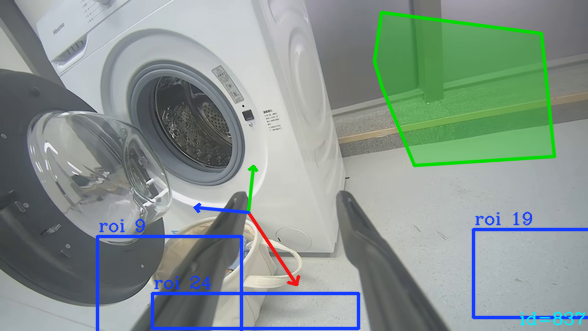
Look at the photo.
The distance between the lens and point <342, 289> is 58 centimeters.
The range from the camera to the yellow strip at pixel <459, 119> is 96 centimeters.
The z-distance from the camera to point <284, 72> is 48 centimeters.
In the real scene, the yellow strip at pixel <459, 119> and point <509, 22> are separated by 55 centimeters, point to point.
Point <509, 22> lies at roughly 98 centimeters from the camera.
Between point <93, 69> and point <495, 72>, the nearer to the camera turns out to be point <93, 69>.
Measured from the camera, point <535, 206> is 60 centimeters away.
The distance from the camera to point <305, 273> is 66 centimeters.
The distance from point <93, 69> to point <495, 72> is 164 centimeters.
